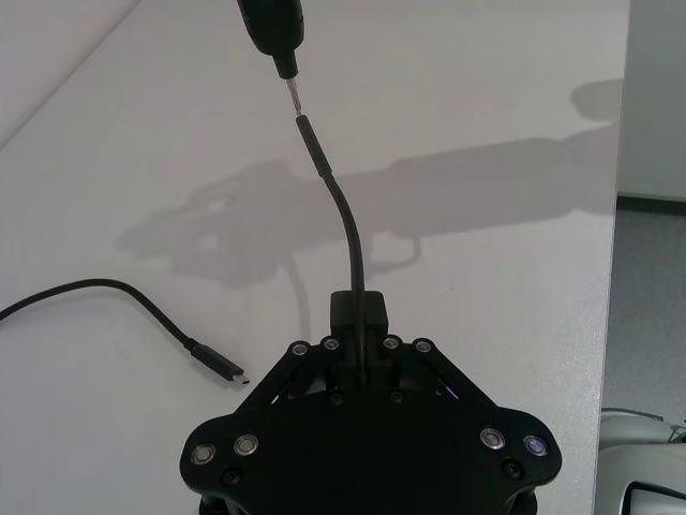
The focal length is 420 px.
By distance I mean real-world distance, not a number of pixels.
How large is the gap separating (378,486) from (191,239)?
234 mm

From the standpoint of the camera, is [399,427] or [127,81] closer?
[399,427]

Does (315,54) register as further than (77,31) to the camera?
No

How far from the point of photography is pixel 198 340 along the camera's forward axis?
241 millimetres

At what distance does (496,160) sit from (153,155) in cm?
27.3

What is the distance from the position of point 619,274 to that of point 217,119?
1.068 meters

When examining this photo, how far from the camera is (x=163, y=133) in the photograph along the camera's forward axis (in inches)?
14.64

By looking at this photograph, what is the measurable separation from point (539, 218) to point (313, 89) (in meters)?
0.220

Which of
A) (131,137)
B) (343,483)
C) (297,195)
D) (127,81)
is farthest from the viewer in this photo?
(127,81)

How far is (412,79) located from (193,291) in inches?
9.60

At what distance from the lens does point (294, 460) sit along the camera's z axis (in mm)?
95

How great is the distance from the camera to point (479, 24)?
38.5 cm

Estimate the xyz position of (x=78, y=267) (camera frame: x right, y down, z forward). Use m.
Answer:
(-0.184, 0.006, 0.292)

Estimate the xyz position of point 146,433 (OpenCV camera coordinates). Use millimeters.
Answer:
(-101, 90, 216)

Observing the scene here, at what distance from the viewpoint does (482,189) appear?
0.901ft

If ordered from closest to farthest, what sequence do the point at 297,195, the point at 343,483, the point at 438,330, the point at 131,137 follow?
the point at 343,483 → the point at 438,330 → the point at 297,195 → the point at 131,137

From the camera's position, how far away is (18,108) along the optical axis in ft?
1.385

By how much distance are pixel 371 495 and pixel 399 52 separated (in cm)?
37.7

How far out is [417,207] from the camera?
27.3 cm

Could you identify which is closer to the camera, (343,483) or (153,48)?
(343,483)

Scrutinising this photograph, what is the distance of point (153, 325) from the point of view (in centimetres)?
25.3

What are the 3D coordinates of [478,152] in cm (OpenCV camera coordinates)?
(9.5, -7.4, 29.3)

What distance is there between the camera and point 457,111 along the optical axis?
1.051 ft
